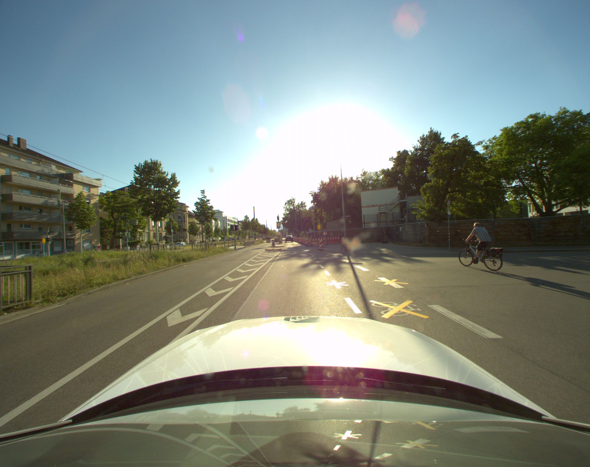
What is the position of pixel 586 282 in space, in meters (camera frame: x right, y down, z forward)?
(7.97, 1.38, 6.13)

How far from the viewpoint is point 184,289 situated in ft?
21.9

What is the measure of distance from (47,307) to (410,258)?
47.2ft

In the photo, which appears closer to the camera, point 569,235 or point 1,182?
point 569,235

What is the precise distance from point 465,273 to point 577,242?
1606 centimetres

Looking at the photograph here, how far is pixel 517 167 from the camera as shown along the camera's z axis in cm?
3379

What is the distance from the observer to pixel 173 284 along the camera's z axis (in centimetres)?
750

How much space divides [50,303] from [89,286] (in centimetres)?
184

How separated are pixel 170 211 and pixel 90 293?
8.63 metres

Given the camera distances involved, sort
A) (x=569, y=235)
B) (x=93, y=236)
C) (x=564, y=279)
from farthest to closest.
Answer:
(x=93, y=236) → (x=569, y=235) → (x=564, y=279)

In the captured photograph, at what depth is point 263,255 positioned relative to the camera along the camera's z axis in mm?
18580

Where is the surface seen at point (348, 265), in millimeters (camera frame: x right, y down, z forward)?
(2367, 1574, 10573)

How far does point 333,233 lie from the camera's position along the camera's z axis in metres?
35.1

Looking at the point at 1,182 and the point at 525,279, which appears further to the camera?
the point at 1,182

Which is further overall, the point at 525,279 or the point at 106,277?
the point at 106,277

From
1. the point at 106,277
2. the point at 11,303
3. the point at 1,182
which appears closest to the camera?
the point at 11,303

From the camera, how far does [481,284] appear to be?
611 cm

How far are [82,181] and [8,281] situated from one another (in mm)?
53367

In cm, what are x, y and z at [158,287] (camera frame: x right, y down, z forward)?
(-446, 174, 704)

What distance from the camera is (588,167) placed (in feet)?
52.4

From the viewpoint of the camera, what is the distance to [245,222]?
42847 millimetres

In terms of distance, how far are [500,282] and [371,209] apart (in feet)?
109

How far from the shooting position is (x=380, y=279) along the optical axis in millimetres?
7207
